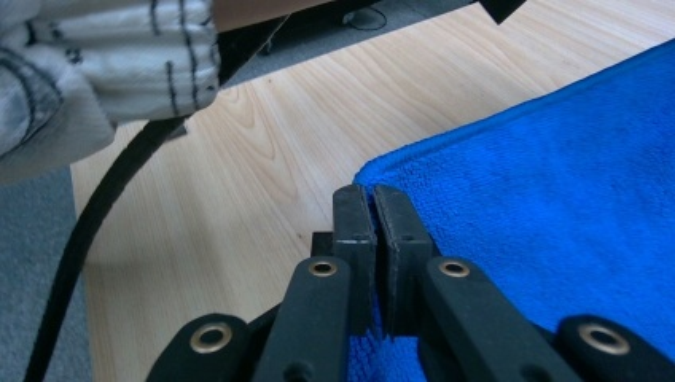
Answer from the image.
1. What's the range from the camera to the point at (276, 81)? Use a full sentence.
In this image, the depth of the point at (276, 81) is roughly 11.8 in.
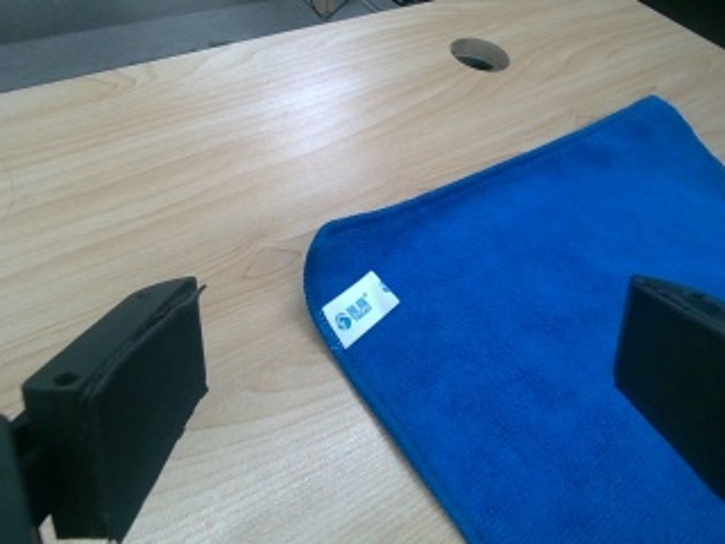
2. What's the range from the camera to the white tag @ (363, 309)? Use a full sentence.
In this image, the depth of the white tag @ (363, 309) is roughly 9.0 in.
